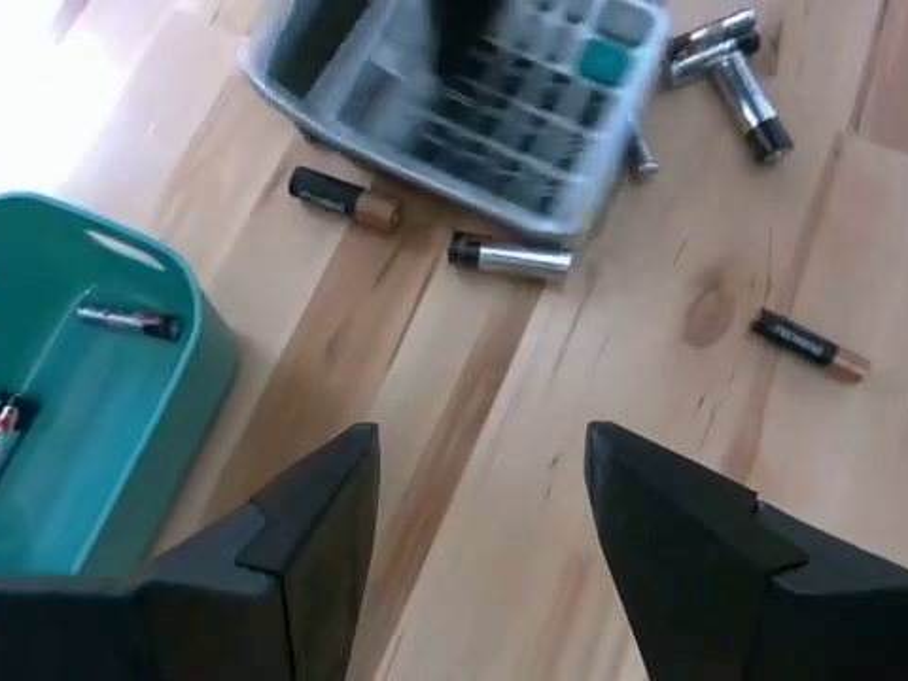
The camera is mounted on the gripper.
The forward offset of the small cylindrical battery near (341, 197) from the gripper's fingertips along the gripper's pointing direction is 0.174 m.
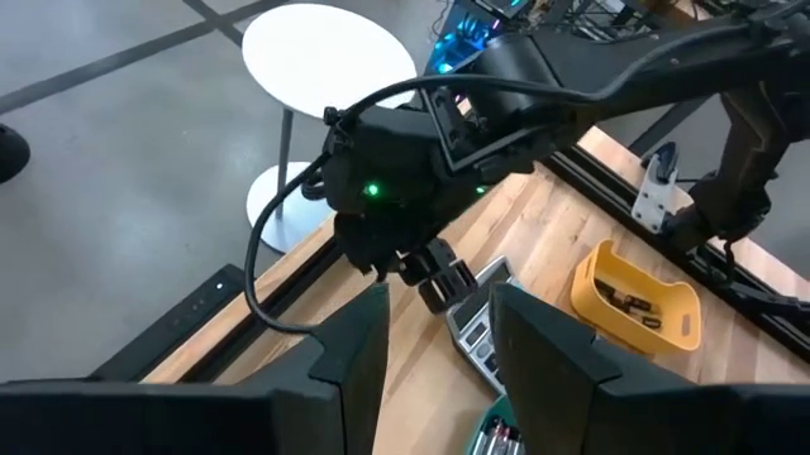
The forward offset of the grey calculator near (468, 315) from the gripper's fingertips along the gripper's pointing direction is 0.294 m.
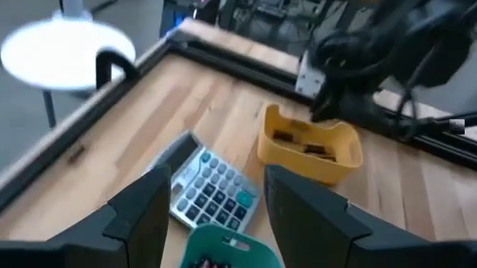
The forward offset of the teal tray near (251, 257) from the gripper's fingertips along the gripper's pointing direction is 0.177 m.
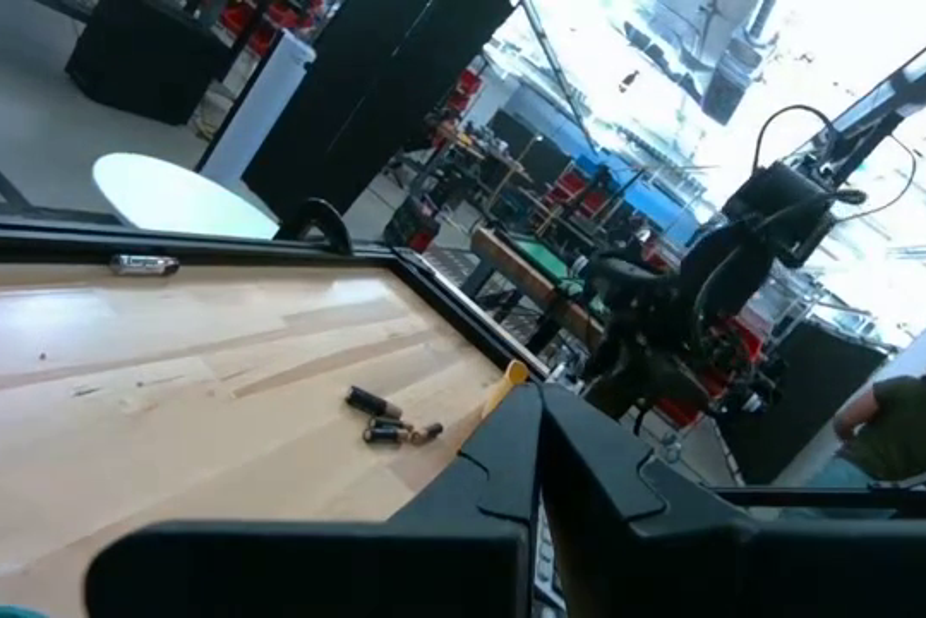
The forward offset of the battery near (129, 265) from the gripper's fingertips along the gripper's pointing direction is 0.286 m.
